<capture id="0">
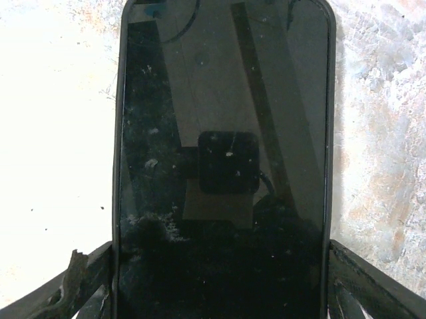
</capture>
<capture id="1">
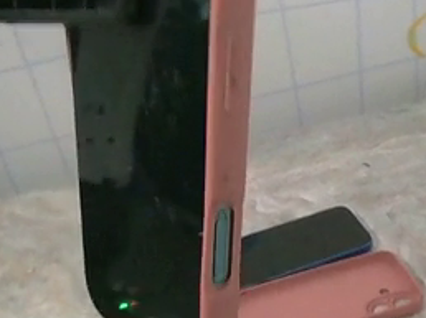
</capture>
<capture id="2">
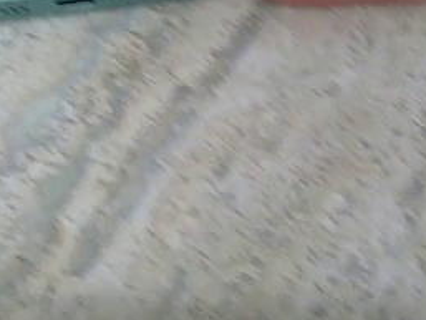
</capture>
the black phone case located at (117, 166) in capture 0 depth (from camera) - 9.6 centimetres.
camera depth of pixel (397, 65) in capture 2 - 13.0 centimetres.
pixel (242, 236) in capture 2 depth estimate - 11.7 centimetres.
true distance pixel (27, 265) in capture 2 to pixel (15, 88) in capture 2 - 4.0 centimetres.
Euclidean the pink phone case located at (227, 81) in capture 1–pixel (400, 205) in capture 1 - 48.2 centimetres.
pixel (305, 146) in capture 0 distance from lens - 9.3 centimetres.
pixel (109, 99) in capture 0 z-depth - 9.8 centimetres.
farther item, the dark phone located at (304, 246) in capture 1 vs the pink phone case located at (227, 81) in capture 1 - The dark phone.
